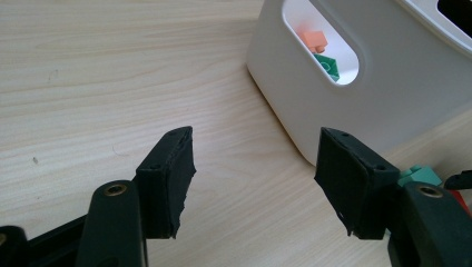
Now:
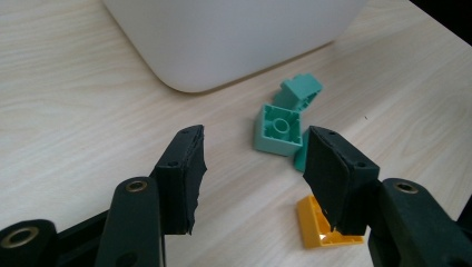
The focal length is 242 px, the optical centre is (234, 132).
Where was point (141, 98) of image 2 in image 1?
[285, 169]
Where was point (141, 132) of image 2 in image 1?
[289, 203]
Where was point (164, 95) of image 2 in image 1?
[301, 167]
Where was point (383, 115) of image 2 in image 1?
out of view
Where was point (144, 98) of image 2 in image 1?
[287, 169]
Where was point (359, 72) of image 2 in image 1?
[455, 156]
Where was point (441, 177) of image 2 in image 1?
out of view
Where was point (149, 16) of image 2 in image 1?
[330, 121]
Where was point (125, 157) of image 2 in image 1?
[280, 225]
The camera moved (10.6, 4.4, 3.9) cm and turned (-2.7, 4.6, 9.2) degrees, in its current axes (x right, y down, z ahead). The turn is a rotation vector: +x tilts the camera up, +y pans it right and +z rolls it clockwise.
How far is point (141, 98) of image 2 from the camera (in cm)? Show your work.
Match in image 1: (285, 169)
Lens distortion: small
Corrected for the turn = (285, 169) rotated by (2.7, -4.6, -9.2) degrees = (269, 150)
Shift in x = 269 - 141 = 128 px
Pixels from centre = 269 - 234 = 35 px
Depth = (focal length * move right - pixels from centre * move ahead) / shift = (242 * 10.6 - 35 * 3.9) / 128 = (2565.2 - 136.5) / 128 = 2428.7 / 128 = 19.0 cm
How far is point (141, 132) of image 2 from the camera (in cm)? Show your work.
Match in image 1: (289, 203)
Lens distortion: small
Corrected for the turn = (289, 203) rotated by (2.7, -4.6, -9.2) degrees = (278, 182)
Shift in x = 278 - 141 = 137 px
Pixels from centre = 278 - 234 = 44 px
Depth = (focal length * move right - pixels from centre * move ahead) / shift = (242 * 10.6 - 44 * 3.9) / 137 = (2565.2 - 171.6) / 137 = 2393.6 / 137 = 17.5 cm
